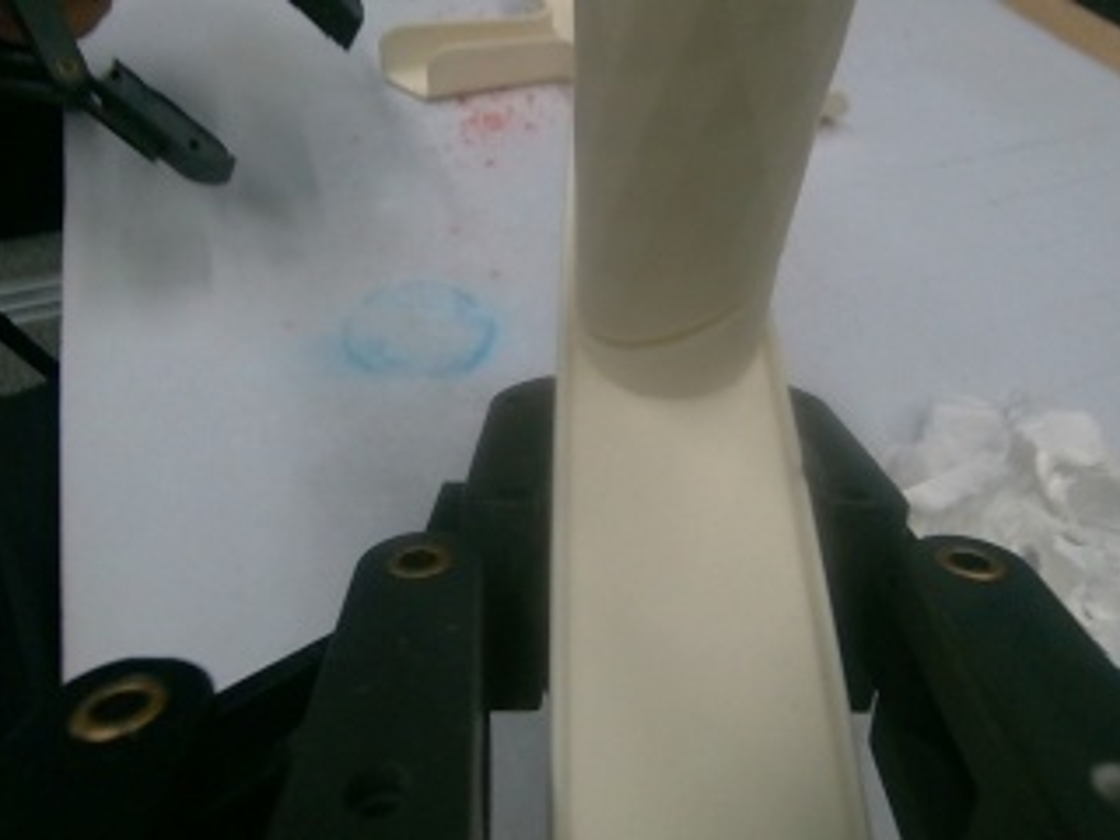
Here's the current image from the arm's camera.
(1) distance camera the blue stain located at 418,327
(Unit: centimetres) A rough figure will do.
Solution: approximately 25 cm
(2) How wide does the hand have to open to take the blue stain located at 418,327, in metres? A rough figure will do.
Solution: approximately 0.05 m
